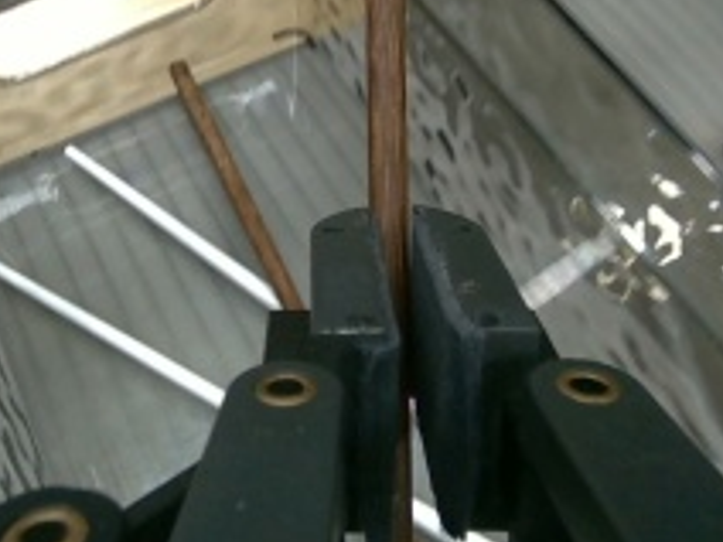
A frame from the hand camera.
How far away from the viewer does the spot at pixel x=632, y=213 sit in cm? Round it. Leave out the unit.
21
How far away from the viewer does the spot at pixel x=141, y=315 sit in cm? Round it. Leave out the unit.
24
How far away from the viewer does the spot at pixel x=11, y=168 sit in cm? Round it. Leave out the unit.
26
How far away from the viewer does the spot at pixel x=93, y=250 sit in cm? Round it. Leave out the unit.
25
How far away from the viewer does the spot at pixel x=233, y=199 sit in cm? Round it. Leave out the unit.
25
How far away from the viewer does the spot at pixel x=192, y=366 sit in cm? Round it. Leave out the unit.
23
In this image, is the spot at pixel x=380, y=383 over 5.7 cm away from the camera? True or false?
true
